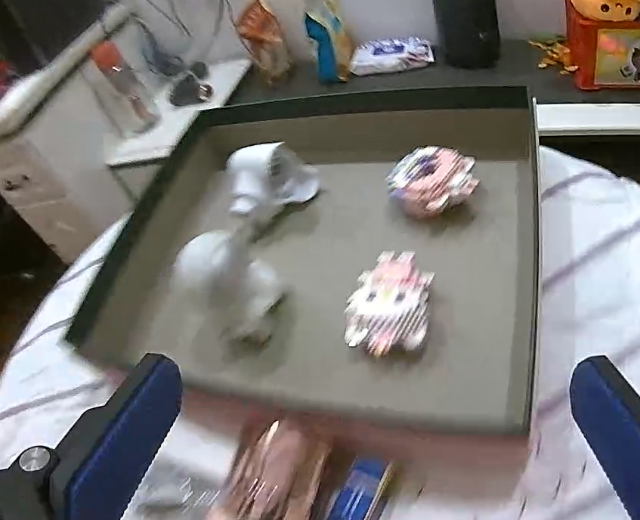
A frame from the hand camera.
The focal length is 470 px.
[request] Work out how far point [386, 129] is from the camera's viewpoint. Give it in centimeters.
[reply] ~34.3 cm
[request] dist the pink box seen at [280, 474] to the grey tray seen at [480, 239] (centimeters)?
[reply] ~18.4 cm
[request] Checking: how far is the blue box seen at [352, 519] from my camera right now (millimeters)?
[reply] ~200 mm
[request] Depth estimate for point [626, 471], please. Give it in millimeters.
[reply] ~71 mm
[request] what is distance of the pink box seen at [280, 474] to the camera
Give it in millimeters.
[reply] ~204 mm
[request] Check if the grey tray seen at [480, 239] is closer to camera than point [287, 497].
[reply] No
